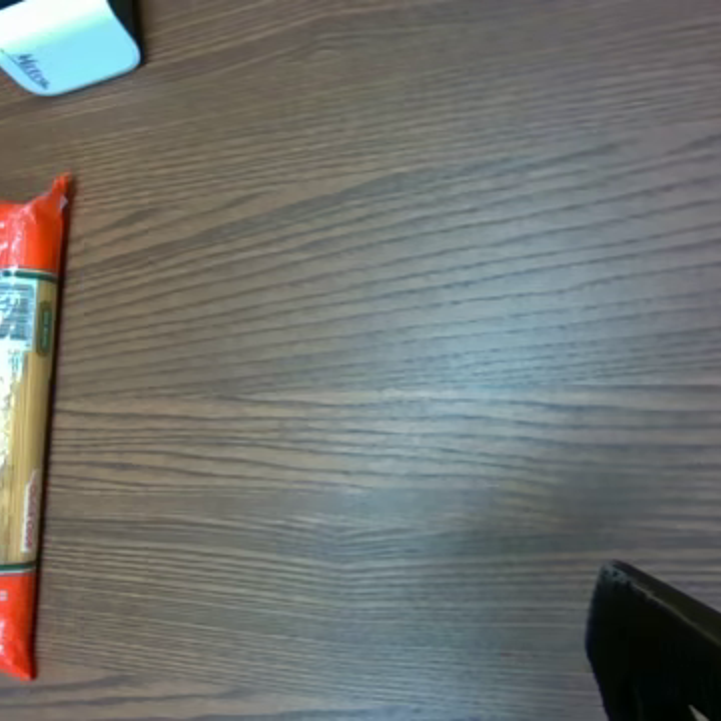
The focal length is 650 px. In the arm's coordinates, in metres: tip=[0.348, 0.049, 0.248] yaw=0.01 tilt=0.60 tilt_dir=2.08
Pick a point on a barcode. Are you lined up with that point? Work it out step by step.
Barcode: at (11, 321)
Spot straight below the gripper: (427, 470)
Gap right in the image: about -0.246 m
Gap up in the image: about 0.084 m
Image right, in the arm's axes = (cos(yaw), sin(yaw)) = (cos(0.01), sin(0.01)) = (1.000, 0.010)
Image up, in the arm's axes = (-sin(yaw), cos(yaw)) = (-0.010, 1.000)
Move = gap right * image right + gap up * image up = -0.246 * (1.000, 0.010) + 0.084 * (-0.010, 1.000) = (-0.247, 0.082) m
New position = tip + move = (0.348, 0.049) + (-0.247, 0.082) = (0.101, 0.131) m
Distance to move = sqrt((-0.247)^2 + 0.082^2) = 0.260 m
Lined up (within 0.02 m)? 0.260 >= 0.02, so no
